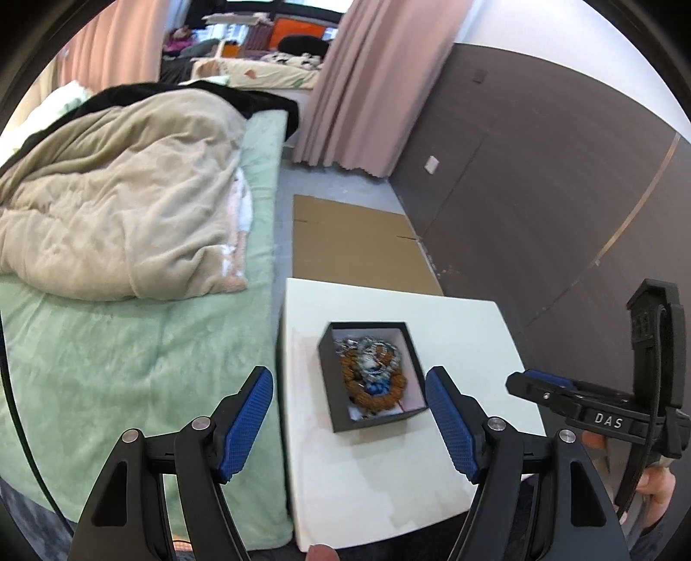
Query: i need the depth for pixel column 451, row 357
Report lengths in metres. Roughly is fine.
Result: approx. 0.40m
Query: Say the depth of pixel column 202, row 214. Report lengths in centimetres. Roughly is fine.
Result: approx. 36cm
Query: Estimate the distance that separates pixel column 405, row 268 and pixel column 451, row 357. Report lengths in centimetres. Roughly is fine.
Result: approx. 86cm
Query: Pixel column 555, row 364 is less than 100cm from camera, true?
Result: yes
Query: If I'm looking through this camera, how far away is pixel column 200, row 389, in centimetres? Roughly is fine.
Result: approx. 25cm
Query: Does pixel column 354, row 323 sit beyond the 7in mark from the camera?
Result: yes
